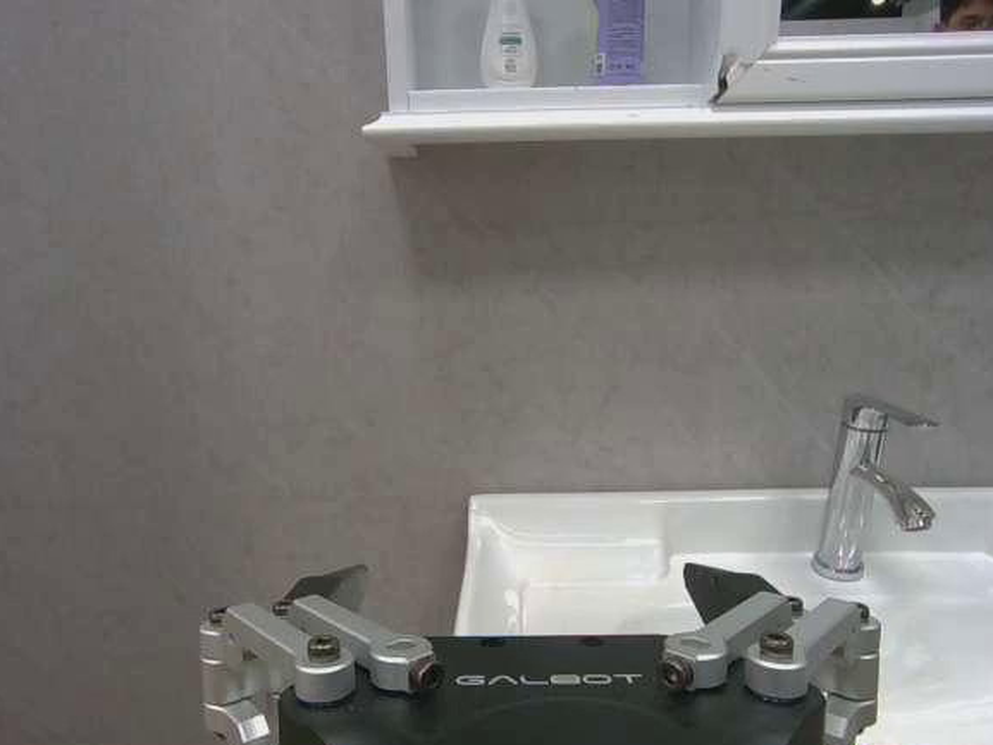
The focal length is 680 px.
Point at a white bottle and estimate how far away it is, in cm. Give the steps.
Position in the image: (510, 52)
Edges: (482, 43), (534, 43)
Apparent span = 534 - 482 = 52 px
Physical span ~ 4.4 cm
Depth = focal length * physical span / apparent span = 680 * 4.4 / 52 = 57.5 cm
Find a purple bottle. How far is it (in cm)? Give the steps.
Position in the image: (620, 43)
Edges: (598, 43), (644, 43)
Apparent span = 644 - 598 = 46 px
Physical span ~ 4.0 cm
Depth = focal length * physical span / apparent span = 680 * 4.0 / 46 = 59.1 cm
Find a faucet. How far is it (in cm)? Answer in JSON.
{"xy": [857, 474], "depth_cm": 66.6}
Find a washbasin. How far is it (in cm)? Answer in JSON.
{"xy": [570, 563], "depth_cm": 72.4}
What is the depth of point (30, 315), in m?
0.739
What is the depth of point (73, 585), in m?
0.827
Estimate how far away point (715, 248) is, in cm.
70.6
